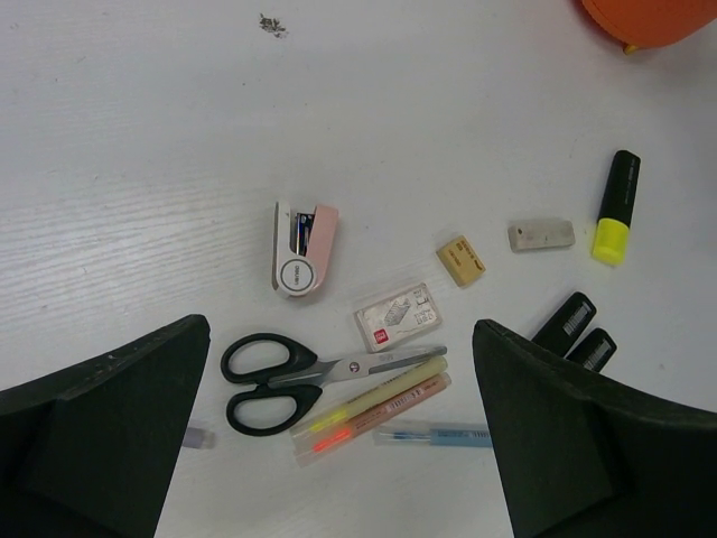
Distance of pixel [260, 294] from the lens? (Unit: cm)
29.5 centimetres
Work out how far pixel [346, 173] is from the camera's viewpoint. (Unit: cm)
32.5 centimetres
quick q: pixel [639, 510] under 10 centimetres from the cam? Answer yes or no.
Yes
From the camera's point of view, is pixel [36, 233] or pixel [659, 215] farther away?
Pixel [659, 215]
